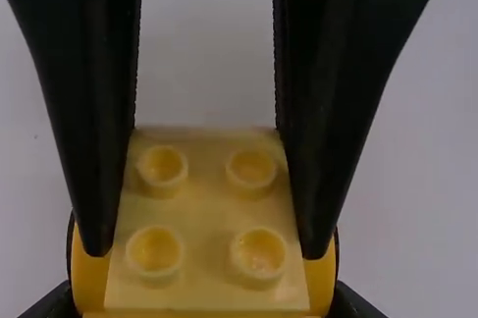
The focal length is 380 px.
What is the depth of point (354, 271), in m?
0.109
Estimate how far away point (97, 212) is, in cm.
6.4
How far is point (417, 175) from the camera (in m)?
0.129
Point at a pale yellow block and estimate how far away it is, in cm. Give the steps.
Position in the image: (206, 206)
Edge pixels: (116, 223), (294, 225)
Size in pixels = √((294 − 116)² + (225 − 223)²) = 178 px
Real size ≈ 3.2 cm
Distance = focal length × real size / size in pixels = 380 × 3.2 / 178 = 6.8 cm
